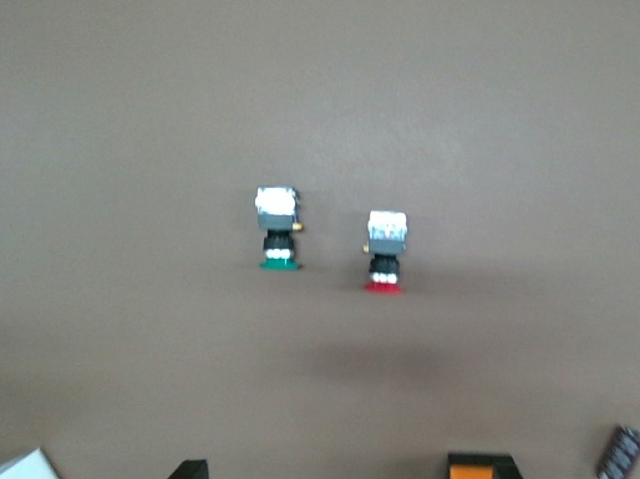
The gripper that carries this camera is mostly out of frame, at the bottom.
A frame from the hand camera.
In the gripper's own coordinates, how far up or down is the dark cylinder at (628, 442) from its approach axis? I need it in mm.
125 down

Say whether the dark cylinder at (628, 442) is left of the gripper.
No.

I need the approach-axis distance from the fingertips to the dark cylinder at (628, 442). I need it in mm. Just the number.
317

